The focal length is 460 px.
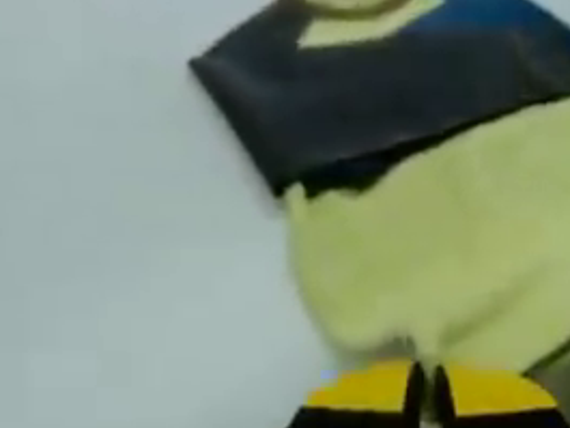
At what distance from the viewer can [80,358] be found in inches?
9.31

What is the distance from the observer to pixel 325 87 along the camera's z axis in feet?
1.058

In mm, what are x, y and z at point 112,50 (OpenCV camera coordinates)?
(-163, -139, 382)

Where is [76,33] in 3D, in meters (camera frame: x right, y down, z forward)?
(-0.219, -0.167, 0.404)

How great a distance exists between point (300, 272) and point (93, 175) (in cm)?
16.2

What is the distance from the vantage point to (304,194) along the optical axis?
27.9cm

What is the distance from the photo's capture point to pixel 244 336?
238mm

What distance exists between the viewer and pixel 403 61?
339 millimetres

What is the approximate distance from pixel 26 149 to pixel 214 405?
0.796 ft

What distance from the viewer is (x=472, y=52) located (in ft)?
1.127

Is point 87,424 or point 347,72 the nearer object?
point 87,424

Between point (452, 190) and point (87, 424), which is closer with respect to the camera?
point (87, 424)

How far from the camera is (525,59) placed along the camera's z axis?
33.8 cm

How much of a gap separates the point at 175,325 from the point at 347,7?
11.97 inches

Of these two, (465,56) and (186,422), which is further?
(465,56)

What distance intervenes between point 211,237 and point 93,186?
3.90 inches

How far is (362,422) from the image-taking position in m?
0.090
